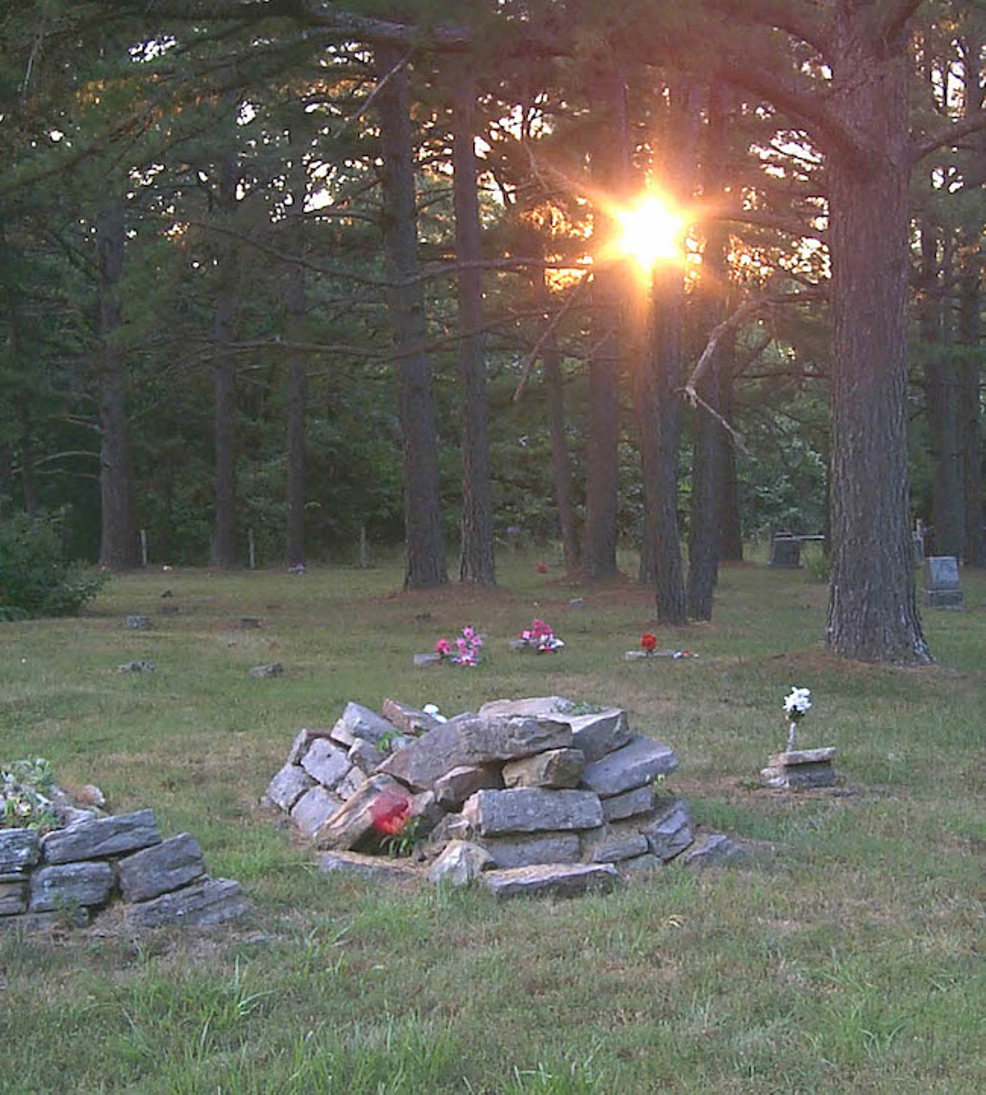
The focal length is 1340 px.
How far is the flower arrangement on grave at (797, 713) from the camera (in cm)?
761.7
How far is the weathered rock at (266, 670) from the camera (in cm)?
1192.2
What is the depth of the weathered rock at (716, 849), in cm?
570.3
